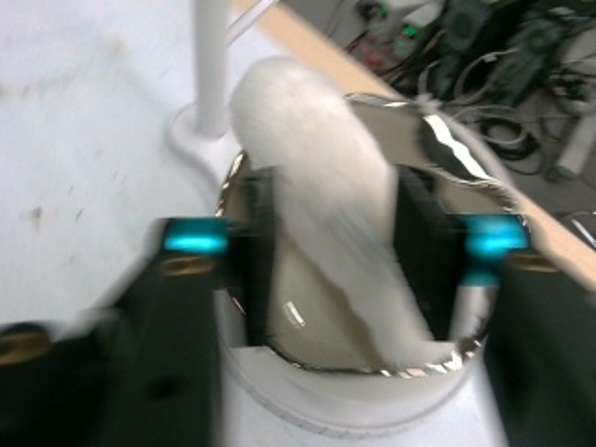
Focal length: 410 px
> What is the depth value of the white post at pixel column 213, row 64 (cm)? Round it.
24 cm.
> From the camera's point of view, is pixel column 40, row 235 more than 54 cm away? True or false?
False.
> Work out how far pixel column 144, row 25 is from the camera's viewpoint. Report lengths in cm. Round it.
37 cm.
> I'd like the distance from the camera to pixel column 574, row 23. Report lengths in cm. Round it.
129 cm.
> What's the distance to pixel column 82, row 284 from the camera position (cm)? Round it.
23 cm.
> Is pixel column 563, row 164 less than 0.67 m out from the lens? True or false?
False.
